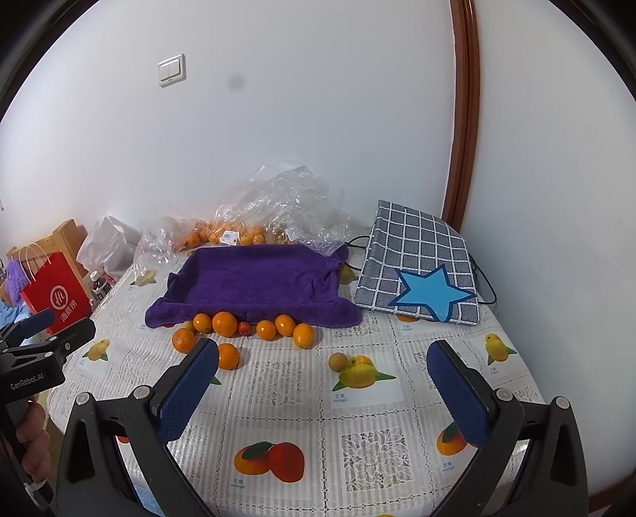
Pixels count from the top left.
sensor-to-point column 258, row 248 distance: 55 cm
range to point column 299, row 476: 20 cm
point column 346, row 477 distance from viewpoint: 20 cm
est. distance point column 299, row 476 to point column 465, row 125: 81 cm
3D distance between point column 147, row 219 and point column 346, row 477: 91 cm
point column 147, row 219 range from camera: 69 cm
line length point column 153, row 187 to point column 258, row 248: 47 cm
